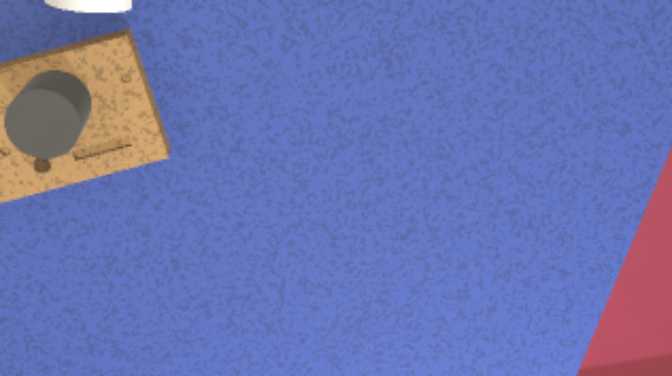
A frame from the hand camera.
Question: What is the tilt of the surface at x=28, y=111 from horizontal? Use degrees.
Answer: 0

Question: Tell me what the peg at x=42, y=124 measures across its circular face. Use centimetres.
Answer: 4.0

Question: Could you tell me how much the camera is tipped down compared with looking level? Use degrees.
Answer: 63

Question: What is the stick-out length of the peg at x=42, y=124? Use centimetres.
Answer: 3.8

